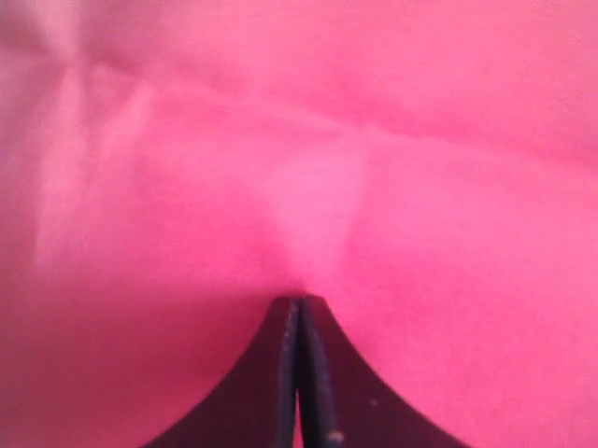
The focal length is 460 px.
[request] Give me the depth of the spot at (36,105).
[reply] The spot at (36,105) sits about 4.3 in away.
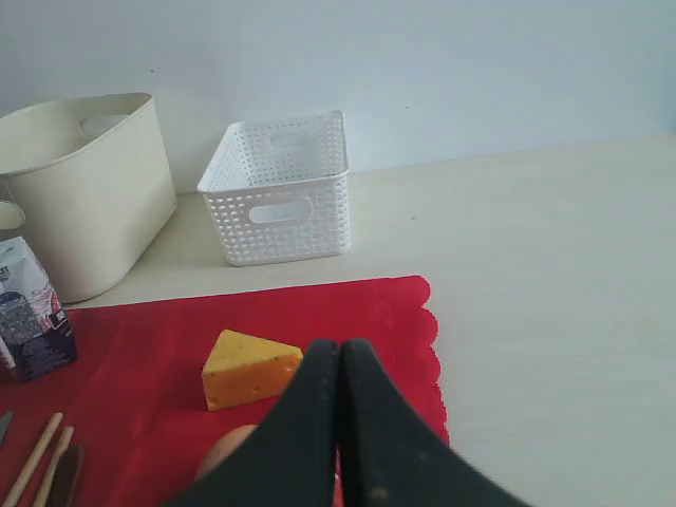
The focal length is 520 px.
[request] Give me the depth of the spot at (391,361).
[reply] The spot at (391,361) sits about 15.0 in away.
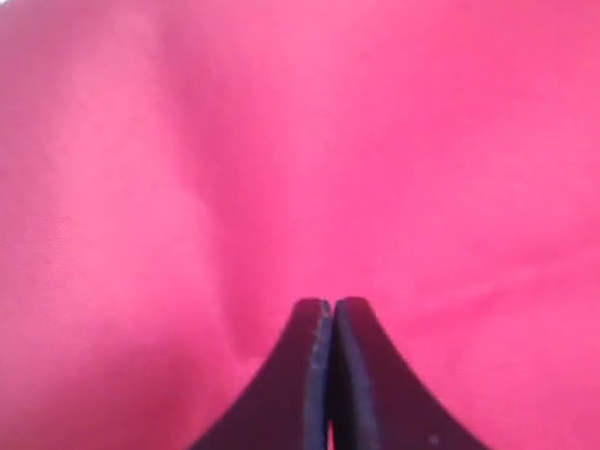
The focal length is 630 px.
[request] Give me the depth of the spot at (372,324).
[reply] The spot at (372,324) sits about 4.2 in away.
